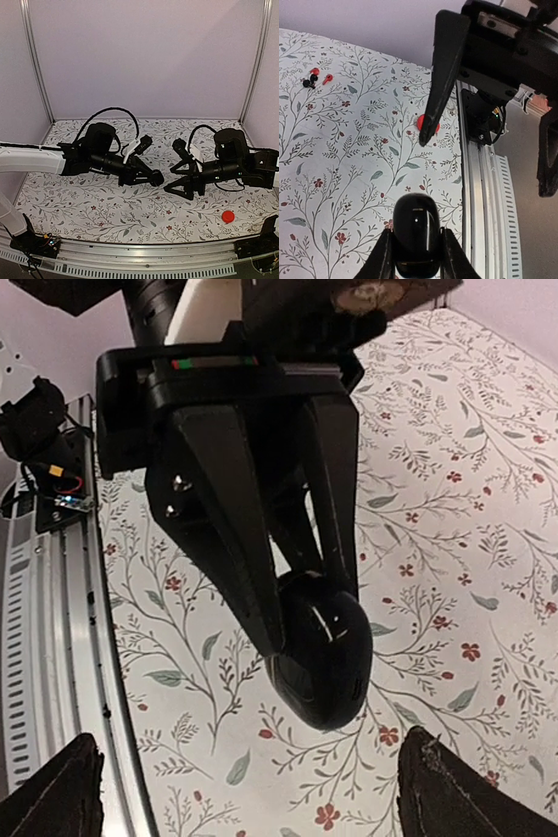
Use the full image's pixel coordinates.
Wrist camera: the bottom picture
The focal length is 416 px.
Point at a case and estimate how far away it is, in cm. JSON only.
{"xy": [322, 654], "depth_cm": 11.5}
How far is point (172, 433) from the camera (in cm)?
11.9
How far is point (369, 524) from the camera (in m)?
0.39
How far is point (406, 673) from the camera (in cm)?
29.5
